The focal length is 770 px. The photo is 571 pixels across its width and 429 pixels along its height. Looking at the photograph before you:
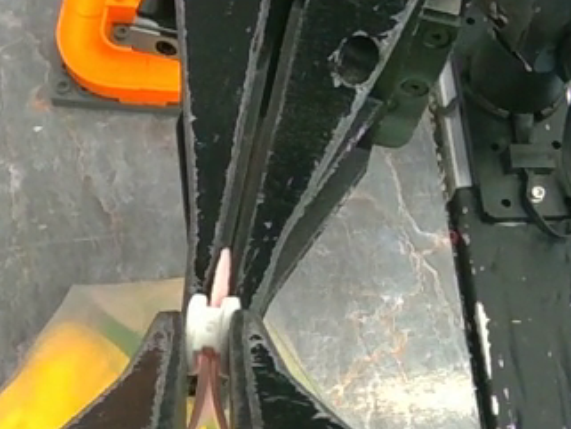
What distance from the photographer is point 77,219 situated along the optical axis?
0.48 m

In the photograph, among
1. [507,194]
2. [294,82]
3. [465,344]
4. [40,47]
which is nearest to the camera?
[294,82]

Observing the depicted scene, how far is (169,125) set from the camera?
0.52 meters

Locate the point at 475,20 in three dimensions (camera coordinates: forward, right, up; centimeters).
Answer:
(51.7, 12.3, 12.6)

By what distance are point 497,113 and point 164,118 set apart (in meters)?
0.22

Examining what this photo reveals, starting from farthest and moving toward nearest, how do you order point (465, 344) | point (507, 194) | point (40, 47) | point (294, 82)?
point (40, 47) → point (507, 194) → point (465, 344) → point (294, 82)

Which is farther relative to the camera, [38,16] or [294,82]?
[38,16]

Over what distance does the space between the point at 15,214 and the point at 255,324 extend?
1.263 feet

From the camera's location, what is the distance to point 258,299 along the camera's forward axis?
0.16 meters

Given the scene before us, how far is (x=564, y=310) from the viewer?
47.7 cm

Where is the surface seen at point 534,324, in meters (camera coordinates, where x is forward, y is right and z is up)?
(0.472, 0.147, -0.066)

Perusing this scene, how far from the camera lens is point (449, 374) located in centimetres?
45.9

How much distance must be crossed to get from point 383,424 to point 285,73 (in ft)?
1.11

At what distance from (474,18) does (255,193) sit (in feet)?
1.33

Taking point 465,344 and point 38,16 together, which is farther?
point 38,16

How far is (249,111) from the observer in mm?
146

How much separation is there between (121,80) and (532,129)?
269mm

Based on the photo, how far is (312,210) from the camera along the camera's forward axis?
18.8 centimetres

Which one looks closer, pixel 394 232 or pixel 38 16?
pixel 394 232

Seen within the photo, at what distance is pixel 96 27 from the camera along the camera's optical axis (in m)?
0.51

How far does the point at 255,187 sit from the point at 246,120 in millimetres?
13

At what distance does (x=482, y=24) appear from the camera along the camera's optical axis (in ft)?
1.68

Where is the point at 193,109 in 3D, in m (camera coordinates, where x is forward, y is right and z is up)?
(0.146, -0.018, 0.020)
